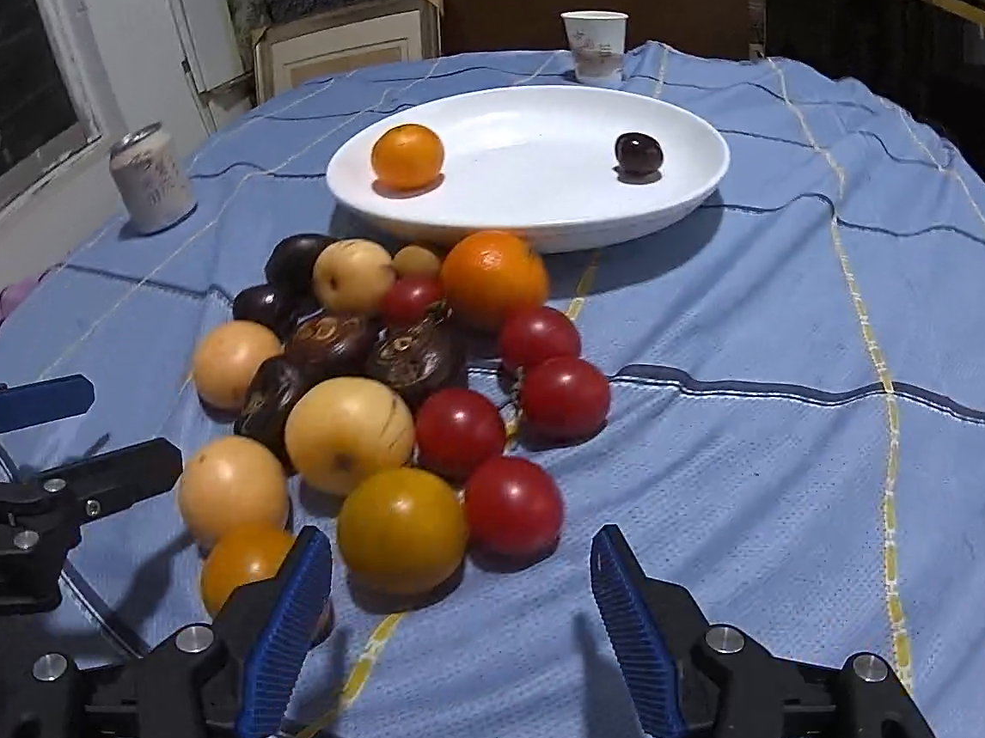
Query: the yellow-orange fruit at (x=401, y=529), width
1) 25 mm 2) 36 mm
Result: 2
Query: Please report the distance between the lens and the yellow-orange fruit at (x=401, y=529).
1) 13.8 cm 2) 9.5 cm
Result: 1
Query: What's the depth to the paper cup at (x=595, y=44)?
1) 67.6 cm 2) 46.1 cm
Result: 2
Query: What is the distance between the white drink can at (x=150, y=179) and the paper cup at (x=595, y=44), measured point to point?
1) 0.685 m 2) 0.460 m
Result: 2
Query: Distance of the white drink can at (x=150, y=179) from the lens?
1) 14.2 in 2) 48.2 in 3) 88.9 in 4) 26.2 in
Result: 1
